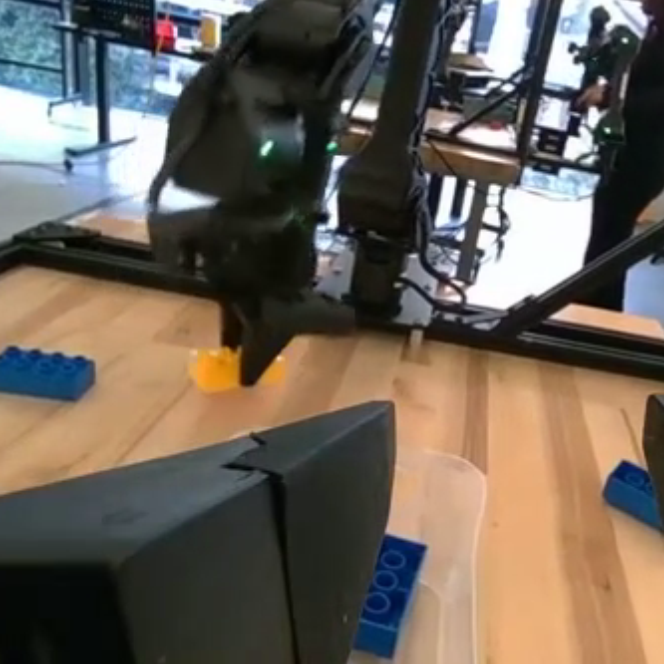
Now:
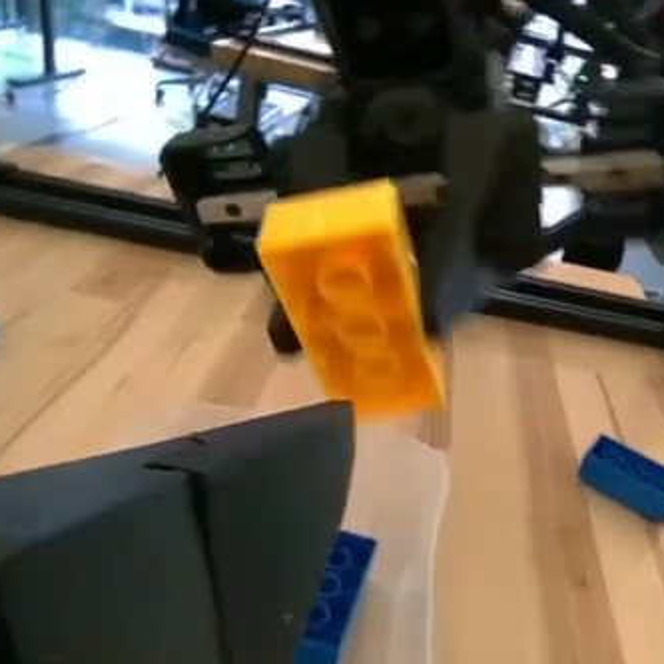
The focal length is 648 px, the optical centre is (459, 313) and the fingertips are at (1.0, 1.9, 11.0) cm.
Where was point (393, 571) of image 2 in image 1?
[441, 572]
